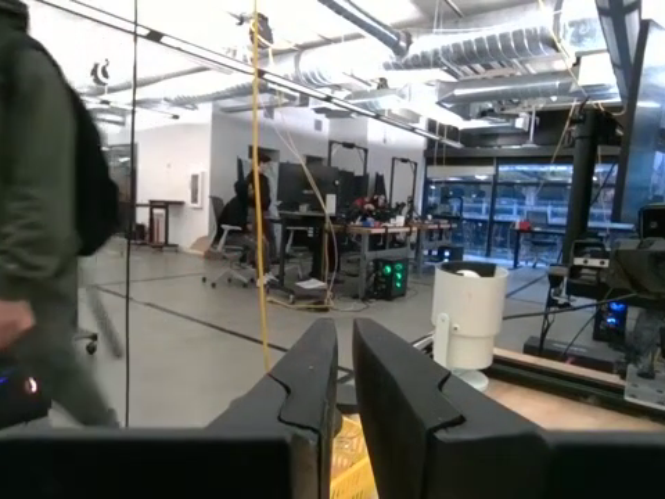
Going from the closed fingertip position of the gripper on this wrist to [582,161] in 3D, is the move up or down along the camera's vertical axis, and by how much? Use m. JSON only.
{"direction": "up", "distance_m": 0.233}

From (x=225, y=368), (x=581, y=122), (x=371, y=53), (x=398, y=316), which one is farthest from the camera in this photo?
(x=371, y=53)

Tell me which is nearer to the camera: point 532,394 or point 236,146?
point 532,394

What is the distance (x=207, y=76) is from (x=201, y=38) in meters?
0.759

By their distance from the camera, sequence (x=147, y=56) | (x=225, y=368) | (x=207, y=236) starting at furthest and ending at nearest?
(x=207, y=236) > (x=147, y=56) > (x=225, y=368)

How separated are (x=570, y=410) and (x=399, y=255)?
4.069 metres

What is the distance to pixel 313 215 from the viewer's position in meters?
4.459

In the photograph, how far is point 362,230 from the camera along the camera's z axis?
4493 millimetres

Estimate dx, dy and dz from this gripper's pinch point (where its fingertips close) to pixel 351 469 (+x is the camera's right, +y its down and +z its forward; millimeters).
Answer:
(13, 163, 263)

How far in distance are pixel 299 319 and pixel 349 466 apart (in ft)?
11.684

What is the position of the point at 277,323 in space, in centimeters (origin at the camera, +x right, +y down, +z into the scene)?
(-46.8, 62.7, 377.3)

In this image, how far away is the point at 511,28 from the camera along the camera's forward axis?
397.6cm

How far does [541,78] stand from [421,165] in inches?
61.80

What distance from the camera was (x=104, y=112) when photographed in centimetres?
504.5

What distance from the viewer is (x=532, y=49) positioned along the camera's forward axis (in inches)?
162.82

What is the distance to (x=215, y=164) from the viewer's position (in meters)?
5.947

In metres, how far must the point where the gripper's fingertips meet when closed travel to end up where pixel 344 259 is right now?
4.525

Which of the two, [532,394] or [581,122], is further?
[581,122]

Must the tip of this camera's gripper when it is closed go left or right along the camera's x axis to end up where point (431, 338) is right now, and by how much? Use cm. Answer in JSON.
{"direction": "right", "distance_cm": 16.0}

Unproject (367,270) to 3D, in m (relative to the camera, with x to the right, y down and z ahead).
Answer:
(0.343, 0.215, 4.526)

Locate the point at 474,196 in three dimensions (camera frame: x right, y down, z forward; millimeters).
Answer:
(1662, -627, 5427)

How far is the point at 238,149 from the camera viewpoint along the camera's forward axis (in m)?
6.108

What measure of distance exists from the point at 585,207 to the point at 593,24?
3.583m

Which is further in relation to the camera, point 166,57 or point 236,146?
point 236,146

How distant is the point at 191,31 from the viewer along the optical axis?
4508mm

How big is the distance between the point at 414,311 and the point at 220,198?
3.123 meters

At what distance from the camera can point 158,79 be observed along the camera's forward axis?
211.99 inches
